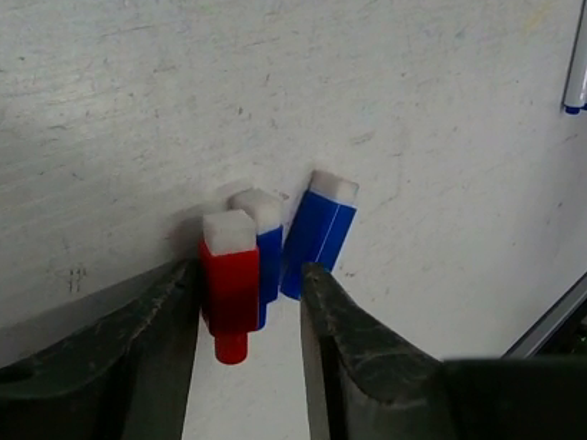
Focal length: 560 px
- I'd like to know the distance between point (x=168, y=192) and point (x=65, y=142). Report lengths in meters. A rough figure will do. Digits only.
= 0.03
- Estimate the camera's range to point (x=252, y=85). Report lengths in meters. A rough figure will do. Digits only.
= 0.14
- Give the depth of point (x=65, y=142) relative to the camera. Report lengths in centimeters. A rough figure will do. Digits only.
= 11
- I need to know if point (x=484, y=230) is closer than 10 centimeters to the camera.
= Nope.
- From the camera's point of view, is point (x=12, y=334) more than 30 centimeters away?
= Nope.
